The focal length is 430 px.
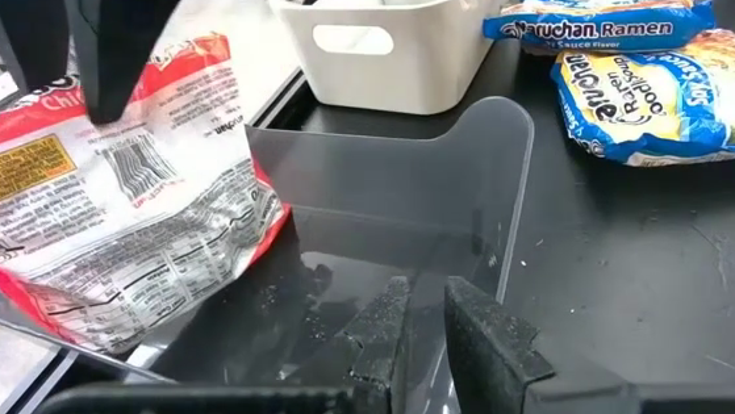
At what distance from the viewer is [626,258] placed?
7.69 inches

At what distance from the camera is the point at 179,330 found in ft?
0.725

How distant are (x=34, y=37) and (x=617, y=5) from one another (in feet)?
1.019

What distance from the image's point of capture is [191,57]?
0.183 meters

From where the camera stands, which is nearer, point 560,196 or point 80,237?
point 80,237

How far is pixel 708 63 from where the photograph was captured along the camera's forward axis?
9.13 inches

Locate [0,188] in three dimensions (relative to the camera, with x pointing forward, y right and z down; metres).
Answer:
(0.144, -0.119, -0.006)

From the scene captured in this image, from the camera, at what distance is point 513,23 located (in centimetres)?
29.5

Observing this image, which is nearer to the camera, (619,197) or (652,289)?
(652,289)

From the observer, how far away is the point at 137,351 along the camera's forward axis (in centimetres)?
21.5

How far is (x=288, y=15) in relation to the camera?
11.34 inches

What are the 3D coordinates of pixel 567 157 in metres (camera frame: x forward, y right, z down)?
(0.250, 0.120, -0.030)

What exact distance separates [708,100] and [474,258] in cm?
14.8

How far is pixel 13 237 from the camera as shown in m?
0.148

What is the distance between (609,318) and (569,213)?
63 millimetres

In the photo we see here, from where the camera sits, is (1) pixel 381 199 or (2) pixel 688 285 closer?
(2) pixel 688 285

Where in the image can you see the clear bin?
(399,205)

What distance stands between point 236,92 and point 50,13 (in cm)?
7.0
